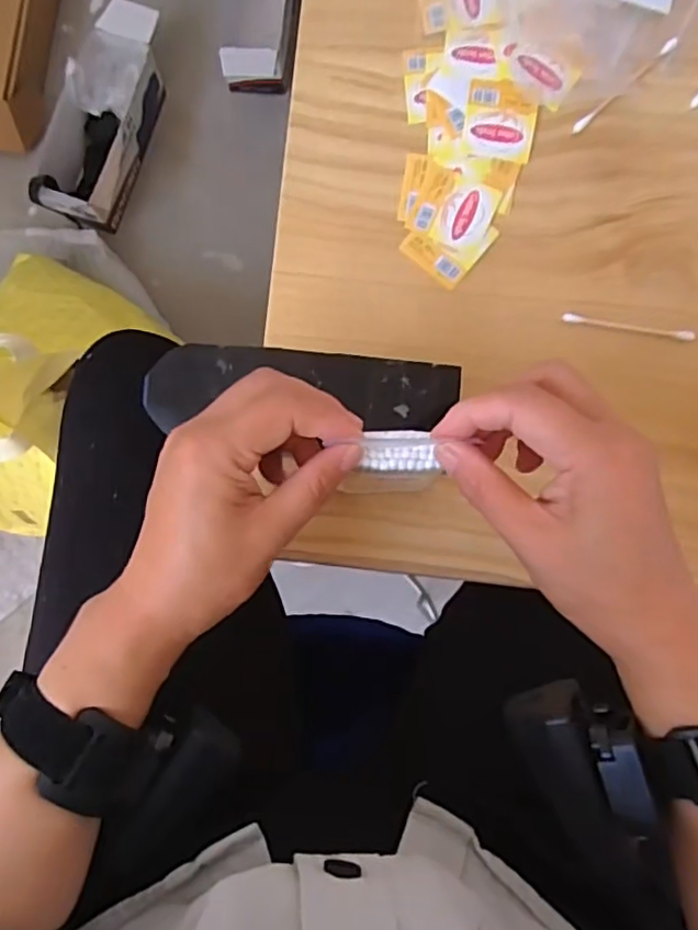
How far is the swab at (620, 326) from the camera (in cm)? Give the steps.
Edges: (560, 317), (696, 338)
True size: about 7.6 cm
Apparent size = sqrt((696 - 560)^2 + (338 - 317)^2) = 138 px
Focal length: about 660 px
Depth = focal length * true size / apparent size = 660 * 7.6 / 138 = 36.3 cm
